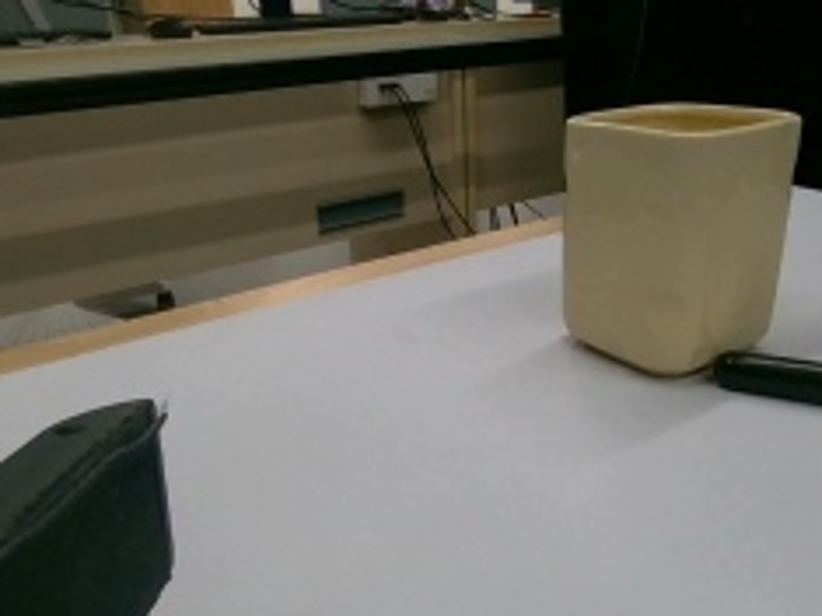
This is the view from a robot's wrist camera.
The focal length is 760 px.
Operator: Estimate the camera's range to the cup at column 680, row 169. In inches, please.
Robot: Roughly 11.8 in from the viewpoint.
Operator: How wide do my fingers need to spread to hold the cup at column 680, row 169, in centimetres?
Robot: Somewhere near 9.6 cm.
